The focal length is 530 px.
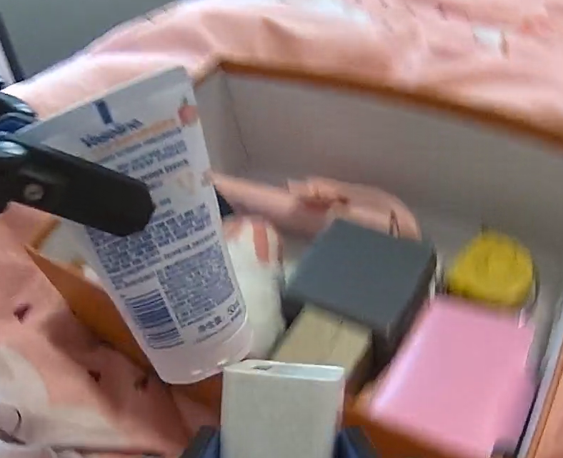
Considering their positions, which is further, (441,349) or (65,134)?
(441,349)

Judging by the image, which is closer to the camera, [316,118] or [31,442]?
[31,442]

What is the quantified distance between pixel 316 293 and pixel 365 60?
305mm

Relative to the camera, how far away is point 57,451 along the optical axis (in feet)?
0.915

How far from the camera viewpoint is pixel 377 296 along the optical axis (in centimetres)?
31.0

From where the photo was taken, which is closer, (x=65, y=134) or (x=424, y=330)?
(x=65, y=134)

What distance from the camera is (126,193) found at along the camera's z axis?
15.7 centimetres

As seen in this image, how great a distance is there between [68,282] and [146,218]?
0.564 ft

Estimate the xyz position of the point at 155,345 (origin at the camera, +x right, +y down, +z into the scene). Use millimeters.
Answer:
(-50, 45, 204)

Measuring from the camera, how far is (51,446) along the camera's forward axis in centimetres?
27.9

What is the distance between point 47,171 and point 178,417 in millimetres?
221

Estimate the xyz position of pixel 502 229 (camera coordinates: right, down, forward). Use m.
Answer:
(0.168, -0.004, 0.383)

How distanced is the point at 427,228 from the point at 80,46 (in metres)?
1.339

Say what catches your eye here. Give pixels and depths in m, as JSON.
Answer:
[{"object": "dark grey box", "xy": [363, 274], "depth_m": 0.322}, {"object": "white power adapter", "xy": [277, 446], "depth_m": 0.125}, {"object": "pink flat case", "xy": [456, 389], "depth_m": 0.256}]

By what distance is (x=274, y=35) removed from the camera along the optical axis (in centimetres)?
49.7

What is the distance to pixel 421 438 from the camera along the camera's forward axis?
0.195m

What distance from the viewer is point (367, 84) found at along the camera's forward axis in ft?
1.181

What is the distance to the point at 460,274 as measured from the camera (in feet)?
1.109
